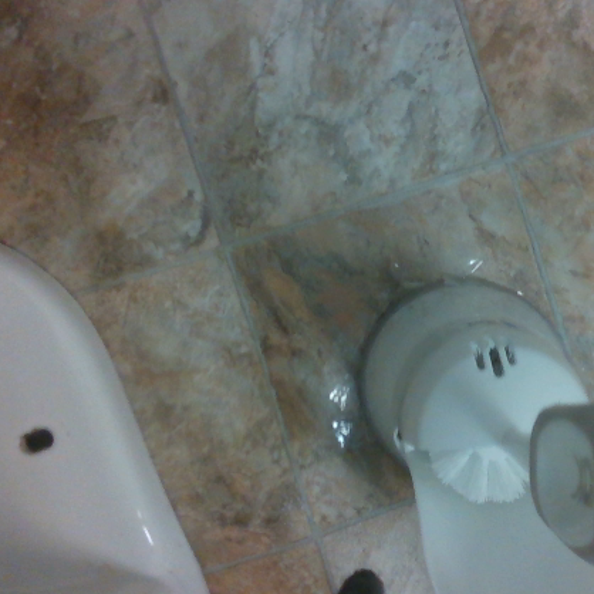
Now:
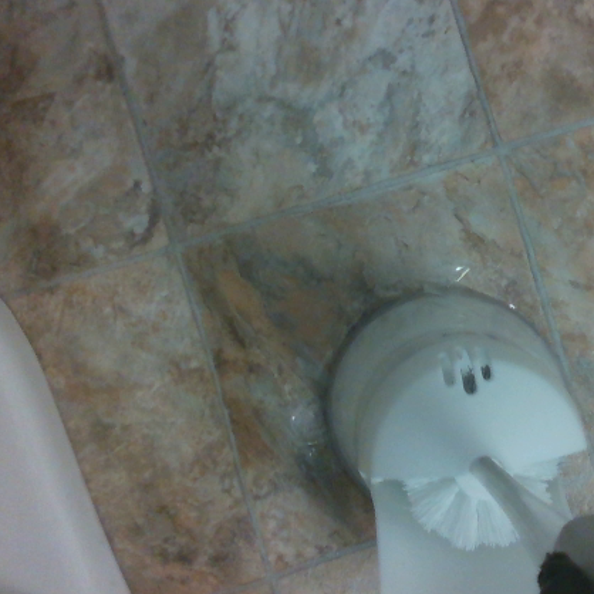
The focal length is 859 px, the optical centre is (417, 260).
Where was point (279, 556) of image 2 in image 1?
[322, 517]
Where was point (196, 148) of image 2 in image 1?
[242, 161]
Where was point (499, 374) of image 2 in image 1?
[521, 359]
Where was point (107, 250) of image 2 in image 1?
[166, 252]
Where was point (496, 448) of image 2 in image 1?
[524, 414]
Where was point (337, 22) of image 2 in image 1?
[363, 47]
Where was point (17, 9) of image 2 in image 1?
[80, 40]
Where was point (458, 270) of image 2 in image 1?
[472, 263]
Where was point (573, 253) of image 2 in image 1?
[572, 247]
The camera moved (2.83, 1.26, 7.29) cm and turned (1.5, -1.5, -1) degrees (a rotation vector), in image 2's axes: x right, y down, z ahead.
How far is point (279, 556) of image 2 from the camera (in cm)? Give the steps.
In image 1: (322, 517)
Lens distortion: small
With the camera's turn undone = (322, 517) rotated by (-1.5, 1.5, 1) degrees = (339, 539)
Disparity in x = 339 - 279 = 60 px
Pixels from centre = 339 - 417 = -78 px
Depth = (focal length * move right - pixels from centre * move ahead) / disparity = (859 * 2.83 - (-78) * 7.29) / 60 = (2430.97 - (-568.62)) / 60 = 2999.59 / 60 = 50.0 cm
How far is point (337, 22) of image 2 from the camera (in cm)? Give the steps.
In image 1: (363, 47)
Lens distortion: small
With the camera's turn undone = (363, 47) rotated by (-1.5, 1.5, 1) degrees = (389, 70)
Disparity in x = 389 - 337 = 52 px
Pixels from centre = 389 - 417 = -28 px
Depth = (focal length * move right - pixels from centre * move ahead) / disparity = (859 * 2.83 - (-28) * 7.29) / 52 = (2430.97 - (-204.12)) / 52 = 2635.09 / 52 = 50.7 cm
